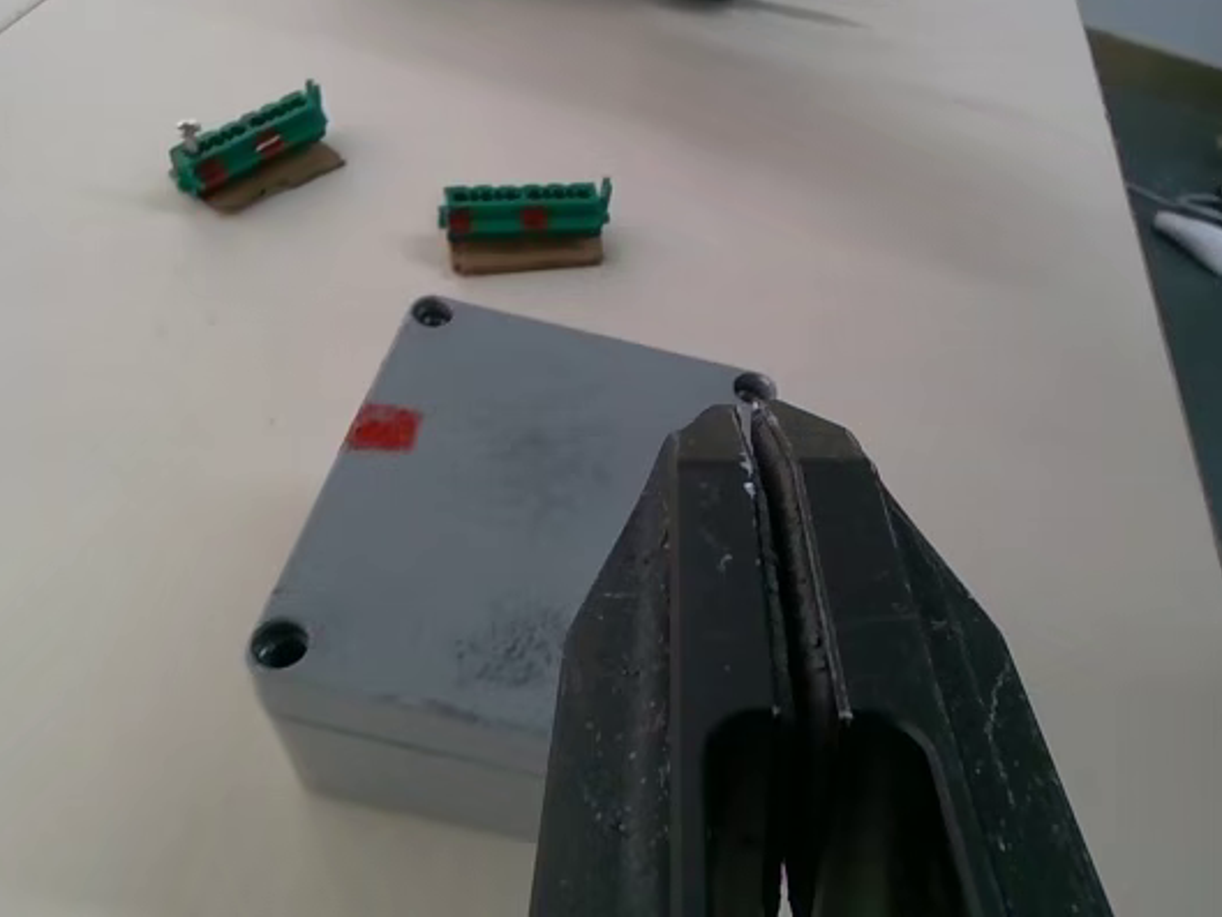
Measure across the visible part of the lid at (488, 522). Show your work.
Actual size ≈ 8.7 cm
Edges: (363, 803), (575, 331)
Size in pixels = sqrt((575 - 363)^2 + (803 - 331)^2) = 517 px
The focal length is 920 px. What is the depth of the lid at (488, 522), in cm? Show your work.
Depth = focal length * actual size / size in pixels = 920 * 8.7 / 517 = 15.5 cm
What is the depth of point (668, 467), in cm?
7.7
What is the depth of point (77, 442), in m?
0.189
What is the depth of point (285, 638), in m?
0.126
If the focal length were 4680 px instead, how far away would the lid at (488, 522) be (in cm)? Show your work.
Depth = focal length * actual size / size in pixels = 4680 * 8.7 / 517 = 78.8 cm
